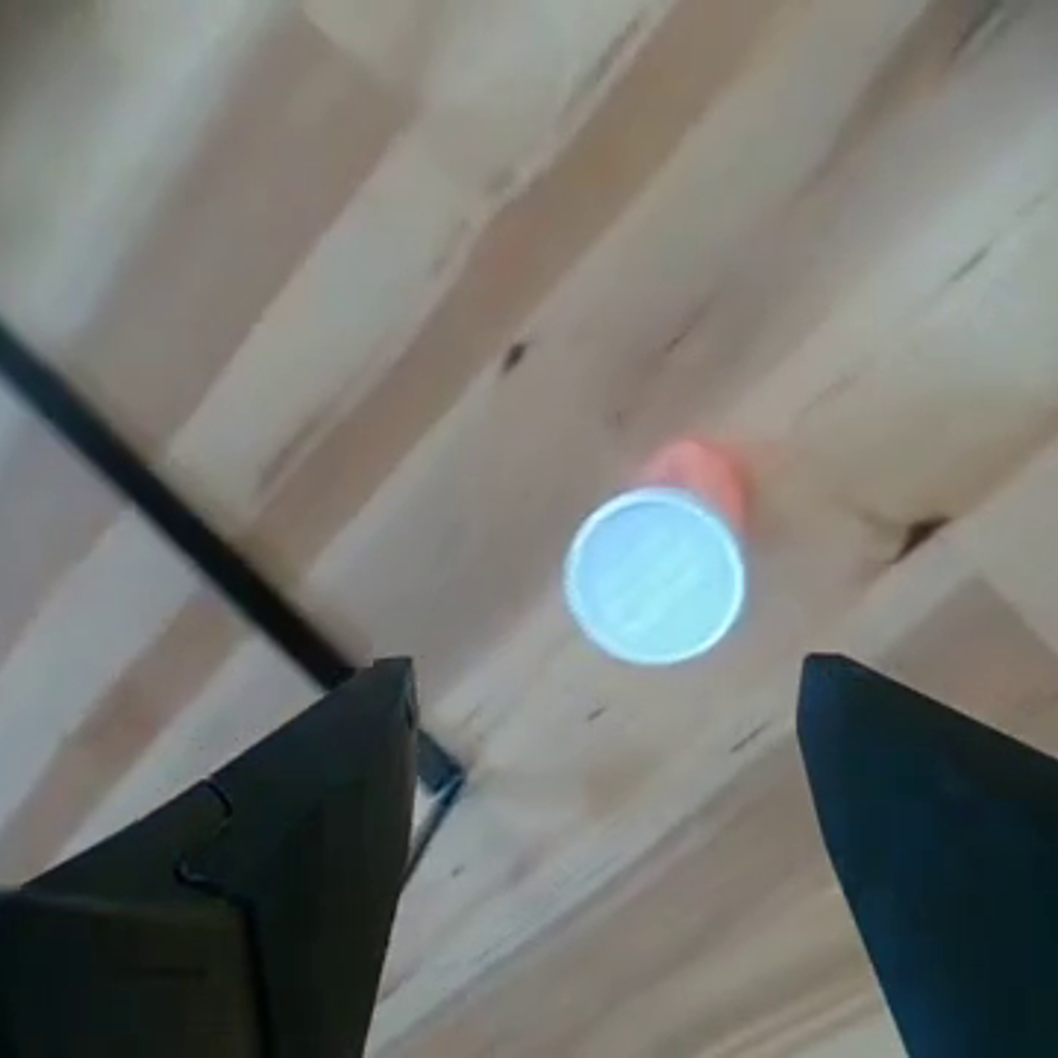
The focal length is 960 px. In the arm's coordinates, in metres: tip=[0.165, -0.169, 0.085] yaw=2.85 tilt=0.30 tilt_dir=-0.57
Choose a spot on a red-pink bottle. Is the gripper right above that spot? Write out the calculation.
Red-pink bottle: pixel (659, 574)
Where the gripper would land: (675, 586)
Gap right in the picture ~ -0.002 m
Gap up in the picture ~ 0.001 m
Picture right, in the arm's axes = (cos(yaw), sin(yaw)) = (cos(2.85), sin(2.85)) = (-0.958, 0.287)
Picture up, in the arm's axes = (-sin(yaw), cos(yaw)) = (-0.287, -0.958)
Move = gap right * picture right + gap up * picture up = -0.002 * (-0.958, 0.287) + 0.001 * (-0.287, -0.958) = (0.002, -0.002) m
Target = tip + move = (0.165, -0.169) + (0.002, -0.002) = (0.167, -0.171) m
Length of the move = sqrt(0.002**2 + (-0.002)**2) = 0.003 m
Lined up (within 0.02 m)? 0.003 < 0.02, so yes
